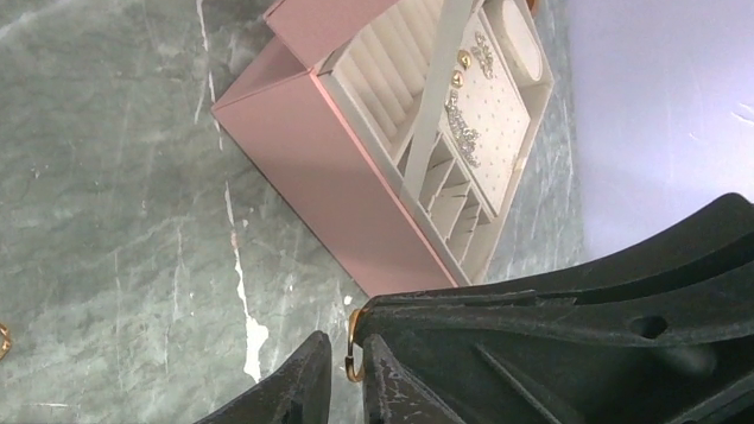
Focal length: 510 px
The approach depth from the fingertips to the box at (344, 111) is about 0.13 m.
